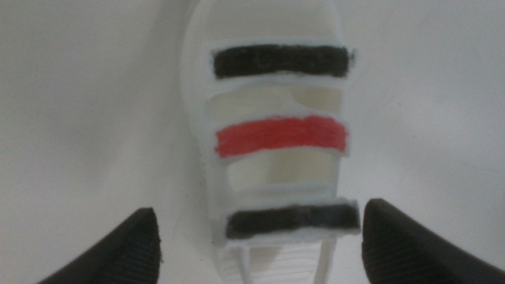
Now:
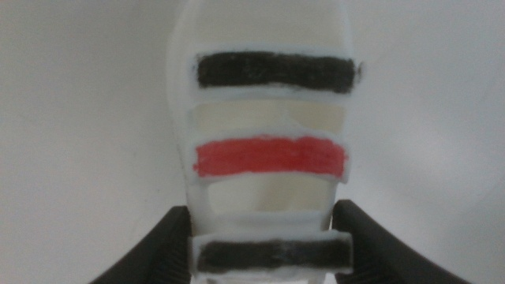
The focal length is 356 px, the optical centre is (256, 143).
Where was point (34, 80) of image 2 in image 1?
[53, 63]
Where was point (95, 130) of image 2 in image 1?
[126, 116]
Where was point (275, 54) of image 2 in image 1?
moved
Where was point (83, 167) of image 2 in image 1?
[115, 159]
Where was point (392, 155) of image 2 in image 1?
[455, 115]
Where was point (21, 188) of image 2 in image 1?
[48, 188]
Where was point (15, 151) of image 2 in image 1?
[38, 148]
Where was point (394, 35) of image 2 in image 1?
out of view
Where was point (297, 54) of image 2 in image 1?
moved
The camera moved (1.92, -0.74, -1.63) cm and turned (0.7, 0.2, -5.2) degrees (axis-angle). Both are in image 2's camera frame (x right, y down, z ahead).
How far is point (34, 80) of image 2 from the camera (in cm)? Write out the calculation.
Match in image 1: (53, 63)
Lens distortion: small
With the camera's turn undone = (53, 63) rotated by (-0.7, -0.2, 5.2) degrees = (60, 49)
Shift in y = 49 - 80 = -31 px
Pixels from centre = 49 - 143 = -94 px
Depth = (focal length * move down - pixels from centre * move ahead) / shift = (356 * (-0.74) - (-94) * (-1.63)) / (-31) = (-263.44 - 153.22) / (-31) = -416.66 / (-31) = 13.4 cm
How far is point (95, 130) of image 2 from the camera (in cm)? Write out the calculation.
Match in image 1: (126, 116)
Lens distortion: small
With the camera's turn undone = (126, 116) rotated by (-0.7, -0.2, 5.2) degrees = (128, 109)
Shift in x = 128 - 95 = 33 px
Pixels from centre = 128 - 256 = -128 px
Depth = (focal length * move right - pixels from centre * move ahead) / shift = (356 * 1.92 - (-128) * (-1.63)) / 33 = (683.52 - 208.64) / 33 = 474.88 / 33 = 14.4 cm
